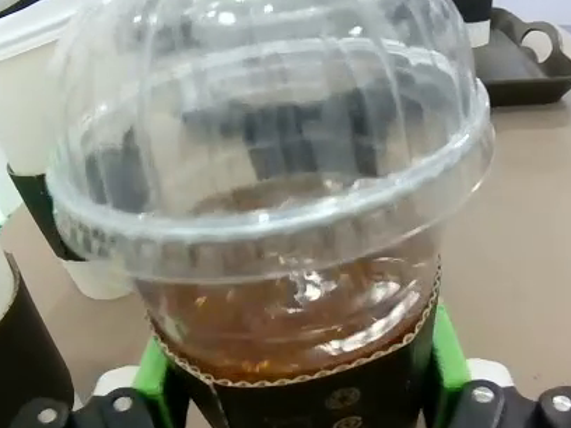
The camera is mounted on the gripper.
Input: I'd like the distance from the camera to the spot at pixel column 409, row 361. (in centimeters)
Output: Approximately 9.9 cm.
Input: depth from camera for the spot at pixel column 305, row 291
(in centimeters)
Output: About 8.3 cm.
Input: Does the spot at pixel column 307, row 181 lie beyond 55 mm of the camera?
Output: yes
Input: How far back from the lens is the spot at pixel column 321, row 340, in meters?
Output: Somewhere near 0.088 m.
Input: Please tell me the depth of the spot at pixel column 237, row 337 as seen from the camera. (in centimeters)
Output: Its depth is about 8.9 cm.
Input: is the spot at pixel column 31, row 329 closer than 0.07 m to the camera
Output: no
